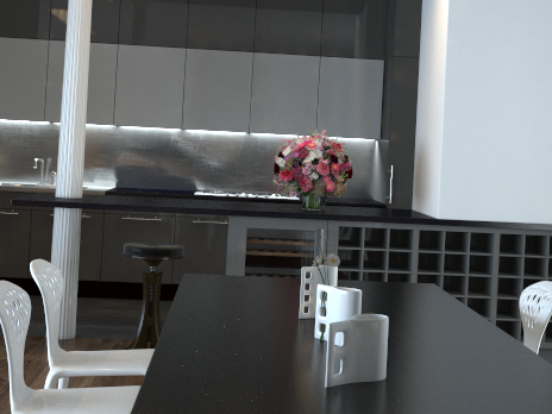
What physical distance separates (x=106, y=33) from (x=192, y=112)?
102 centimetres

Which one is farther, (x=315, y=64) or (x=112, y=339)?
(x=315, y=64)

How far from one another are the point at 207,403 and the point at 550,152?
4785 mm

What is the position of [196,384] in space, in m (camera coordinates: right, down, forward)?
(-0.20, 0.45, 2.74)

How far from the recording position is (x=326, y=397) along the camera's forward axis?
105 inches

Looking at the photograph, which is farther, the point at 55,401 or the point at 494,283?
the point at 494,283

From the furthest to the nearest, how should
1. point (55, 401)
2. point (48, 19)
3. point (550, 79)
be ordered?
point (48, 19), point (550, 79), point (55, 401)

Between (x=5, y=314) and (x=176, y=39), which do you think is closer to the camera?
(x=5, y=314)

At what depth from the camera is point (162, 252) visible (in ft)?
21.5

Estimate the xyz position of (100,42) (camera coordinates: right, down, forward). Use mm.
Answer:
(-1548, -1457, 9316)

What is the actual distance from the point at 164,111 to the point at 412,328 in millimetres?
5955

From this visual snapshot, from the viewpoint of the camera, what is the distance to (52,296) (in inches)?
170

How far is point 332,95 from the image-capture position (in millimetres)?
9425

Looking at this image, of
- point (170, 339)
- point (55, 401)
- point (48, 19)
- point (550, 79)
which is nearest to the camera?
point (170, 339)

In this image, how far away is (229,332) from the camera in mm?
3510

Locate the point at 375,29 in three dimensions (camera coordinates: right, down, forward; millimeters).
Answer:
(896, -1605, 9408)

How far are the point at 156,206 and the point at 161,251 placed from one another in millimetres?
336

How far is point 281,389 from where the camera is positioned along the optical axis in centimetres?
273

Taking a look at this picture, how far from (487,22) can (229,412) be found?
4840 millimetres

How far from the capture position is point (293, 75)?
30.8 feet

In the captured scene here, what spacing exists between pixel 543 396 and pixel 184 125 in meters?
6.90

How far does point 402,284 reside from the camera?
4974mm

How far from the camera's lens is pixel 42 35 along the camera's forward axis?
30.5 feet
